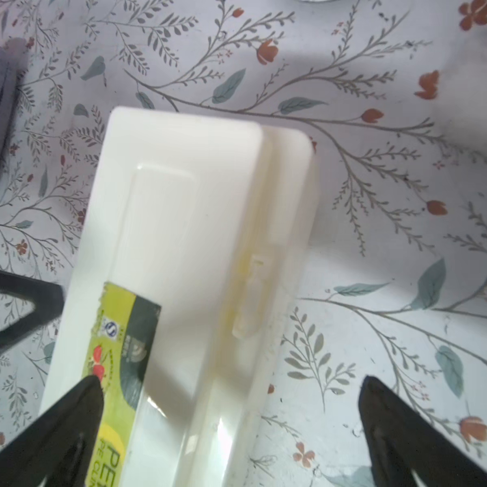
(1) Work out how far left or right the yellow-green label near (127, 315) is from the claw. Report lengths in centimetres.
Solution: Left 4.3 centimetres
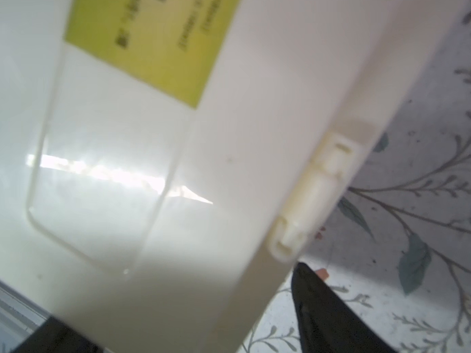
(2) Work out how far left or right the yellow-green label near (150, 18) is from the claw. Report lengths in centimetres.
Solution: Left 1.1 centimetres
